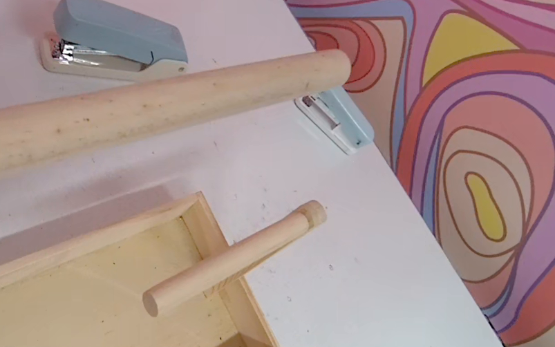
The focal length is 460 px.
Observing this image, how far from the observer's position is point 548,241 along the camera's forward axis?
0.692 m

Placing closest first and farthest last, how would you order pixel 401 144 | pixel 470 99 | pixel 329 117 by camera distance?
pixel 329 117
pixel 470 99
pixel 401 144

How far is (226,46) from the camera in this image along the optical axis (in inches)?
23.87

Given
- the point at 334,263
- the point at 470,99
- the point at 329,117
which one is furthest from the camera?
the point at 470,99

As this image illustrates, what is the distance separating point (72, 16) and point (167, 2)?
0.679 feet

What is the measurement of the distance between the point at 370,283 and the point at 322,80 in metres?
0.388

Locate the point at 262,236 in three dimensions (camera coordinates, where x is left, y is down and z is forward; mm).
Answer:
(12, 37, 295)

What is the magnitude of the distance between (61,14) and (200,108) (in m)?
0.291

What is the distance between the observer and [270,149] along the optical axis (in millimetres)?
571

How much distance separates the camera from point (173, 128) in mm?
166

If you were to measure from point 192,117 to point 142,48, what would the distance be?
0.313 m

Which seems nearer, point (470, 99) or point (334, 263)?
point (334, 263)

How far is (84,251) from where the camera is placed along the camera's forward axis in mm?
347

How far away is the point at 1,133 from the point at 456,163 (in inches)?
27.34

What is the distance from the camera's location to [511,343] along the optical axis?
75.5 cm

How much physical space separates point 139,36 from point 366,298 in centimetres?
36.5

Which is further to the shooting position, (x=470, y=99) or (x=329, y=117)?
(x=470, y=99)

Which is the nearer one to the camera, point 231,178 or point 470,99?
point 231,178

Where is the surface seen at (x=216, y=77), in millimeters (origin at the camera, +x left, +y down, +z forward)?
(25, -35, 180)

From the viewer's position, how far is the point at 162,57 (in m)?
0.471

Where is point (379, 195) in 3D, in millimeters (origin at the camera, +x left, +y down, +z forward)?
(-124, 30, 665)

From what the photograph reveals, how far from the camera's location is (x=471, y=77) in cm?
69.5

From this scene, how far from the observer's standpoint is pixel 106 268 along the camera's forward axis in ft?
1.199
